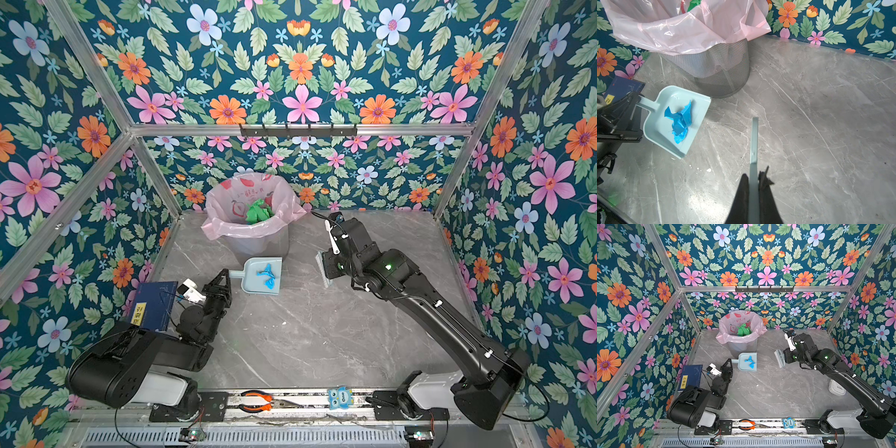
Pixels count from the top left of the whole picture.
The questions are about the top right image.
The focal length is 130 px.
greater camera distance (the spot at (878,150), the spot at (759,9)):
spot at (878,150)
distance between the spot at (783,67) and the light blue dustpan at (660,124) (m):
0.412
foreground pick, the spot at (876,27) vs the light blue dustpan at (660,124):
light blue dustpan at (660,124)
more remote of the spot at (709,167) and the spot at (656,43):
spot at (709,167)
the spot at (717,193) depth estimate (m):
0.357
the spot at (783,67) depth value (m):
0.455
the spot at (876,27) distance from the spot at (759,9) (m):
0.387
